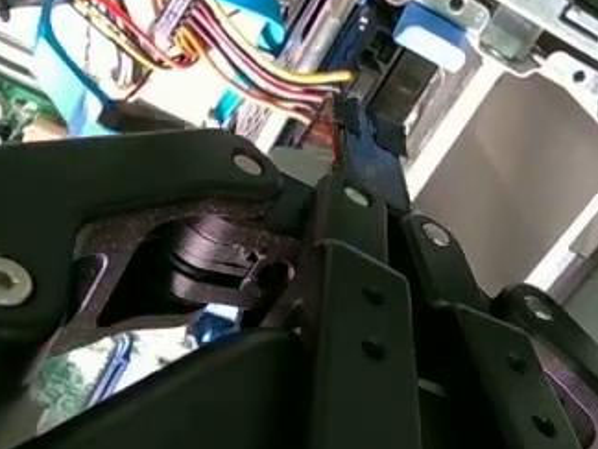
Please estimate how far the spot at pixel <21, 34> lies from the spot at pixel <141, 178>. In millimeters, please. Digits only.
260
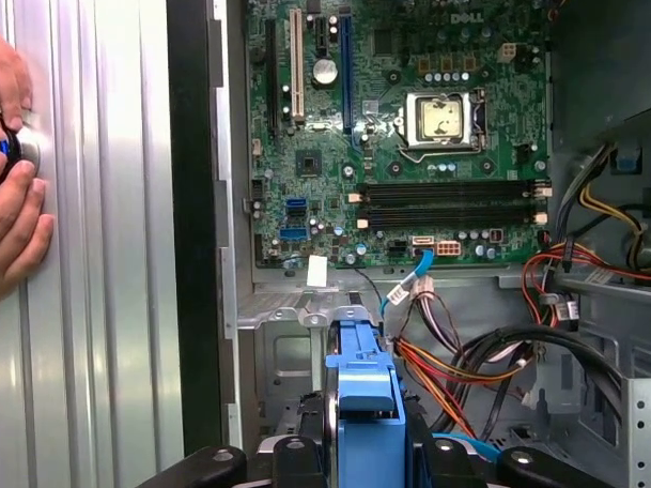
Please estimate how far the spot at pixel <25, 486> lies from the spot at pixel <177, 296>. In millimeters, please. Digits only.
336
